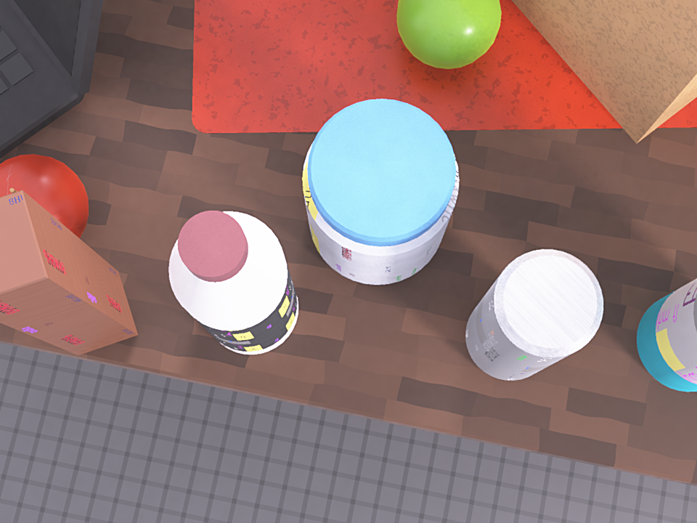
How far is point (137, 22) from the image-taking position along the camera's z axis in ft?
2.163

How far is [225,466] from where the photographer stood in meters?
1.201

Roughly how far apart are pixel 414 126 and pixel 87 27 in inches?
7.89

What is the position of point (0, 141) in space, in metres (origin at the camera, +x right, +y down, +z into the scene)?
(-0.217, -0.075, 0.631)

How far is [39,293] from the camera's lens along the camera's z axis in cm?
45.4

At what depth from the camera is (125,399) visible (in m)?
1.218

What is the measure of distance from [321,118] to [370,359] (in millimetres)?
157

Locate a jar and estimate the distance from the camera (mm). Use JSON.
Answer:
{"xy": [380, 190], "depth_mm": 521}

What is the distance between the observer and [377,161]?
0.524m

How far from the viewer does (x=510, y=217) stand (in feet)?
2.073

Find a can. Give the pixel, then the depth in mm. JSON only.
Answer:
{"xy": [534, 315], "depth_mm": 484}

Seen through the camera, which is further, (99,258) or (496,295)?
(99,258)

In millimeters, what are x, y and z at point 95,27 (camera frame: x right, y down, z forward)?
(-146, -135, 584)

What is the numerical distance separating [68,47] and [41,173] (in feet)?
0.275

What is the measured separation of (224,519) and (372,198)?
0.765 m

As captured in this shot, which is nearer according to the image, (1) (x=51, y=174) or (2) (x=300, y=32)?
(1) (x=51, y=174)

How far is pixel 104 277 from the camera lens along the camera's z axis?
571mm

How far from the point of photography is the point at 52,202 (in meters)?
0.579

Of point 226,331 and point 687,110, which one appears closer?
point 226,331
